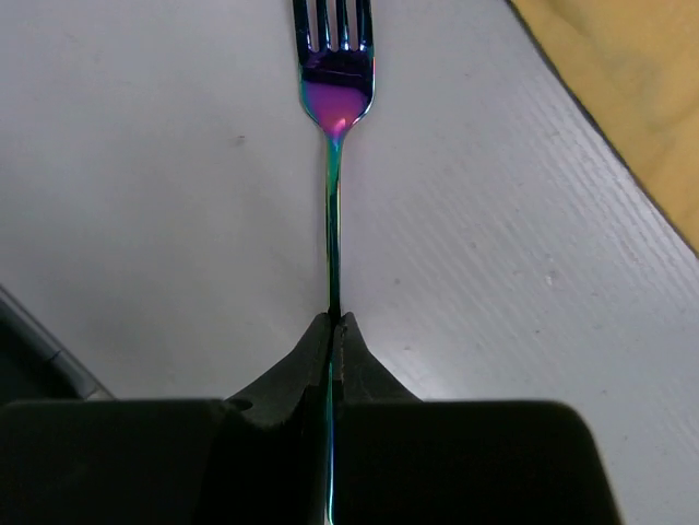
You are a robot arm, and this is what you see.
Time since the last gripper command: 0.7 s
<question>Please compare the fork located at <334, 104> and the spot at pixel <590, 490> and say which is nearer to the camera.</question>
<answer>That would be the spot at pixel <590, 490>.</answer>
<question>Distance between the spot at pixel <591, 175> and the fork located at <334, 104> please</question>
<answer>approx 8.3 cm</answer>
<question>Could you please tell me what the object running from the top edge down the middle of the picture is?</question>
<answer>A fork</answer>
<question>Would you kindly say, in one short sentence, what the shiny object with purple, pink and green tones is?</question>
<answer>It is a metallic fork with a rainbow finish.</answer>
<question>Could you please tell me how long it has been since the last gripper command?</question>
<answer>0.7 s</answer>
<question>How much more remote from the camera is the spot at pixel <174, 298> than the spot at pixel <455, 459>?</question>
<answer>The spot at pixel <174, 298> is farther by 13.3 cm.</answer>
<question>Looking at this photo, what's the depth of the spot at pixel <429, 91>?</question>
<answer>The depth is 13.2 cm.</answer>
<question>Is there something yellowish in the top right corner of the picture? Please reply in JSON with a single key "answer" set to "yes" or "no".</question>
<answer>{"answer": "yes"}</answer>
